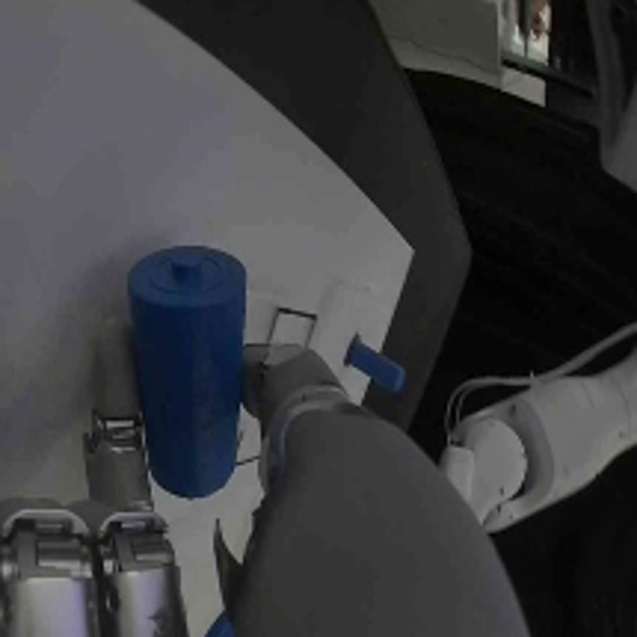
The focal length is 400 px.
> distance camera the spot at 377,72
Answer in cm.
~24.7 cm.
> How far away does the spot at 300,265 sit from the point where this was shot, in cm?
~21.8 cm.
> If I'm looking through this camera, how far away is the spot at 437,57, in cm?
~141.9 cm.
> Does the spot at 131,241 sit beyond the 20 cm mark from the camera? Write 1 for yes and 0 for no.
0
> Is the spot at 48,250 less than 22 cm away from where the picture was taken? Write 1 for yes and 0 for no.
1
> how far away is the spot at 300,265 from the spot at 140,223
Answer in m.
~0.106 m.
